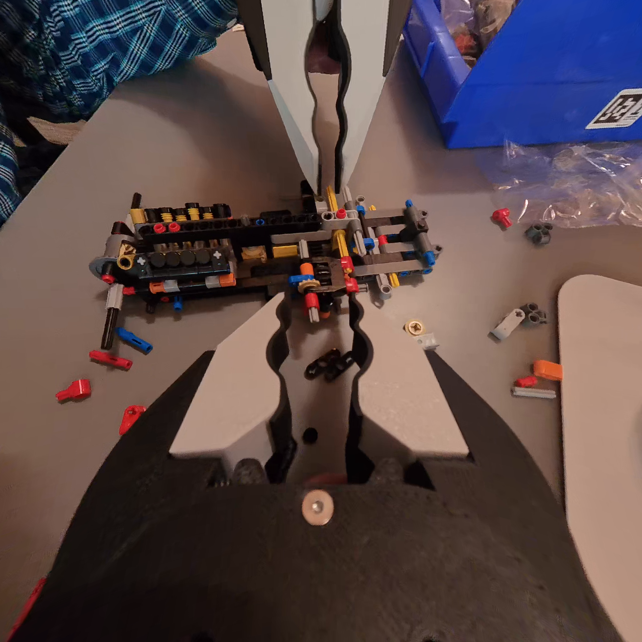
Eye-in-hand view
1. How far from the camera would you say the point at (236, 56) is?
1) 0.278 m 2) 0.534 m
1
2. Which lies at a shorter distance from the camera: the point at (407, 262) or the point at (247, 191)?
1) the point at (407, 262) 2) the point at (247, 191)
1
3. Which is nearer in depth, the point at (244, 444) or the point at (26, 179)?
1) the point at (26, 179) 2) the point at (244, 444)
2
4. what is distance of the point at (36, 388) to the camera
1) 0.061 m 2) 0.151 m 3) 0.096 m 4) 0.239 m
2
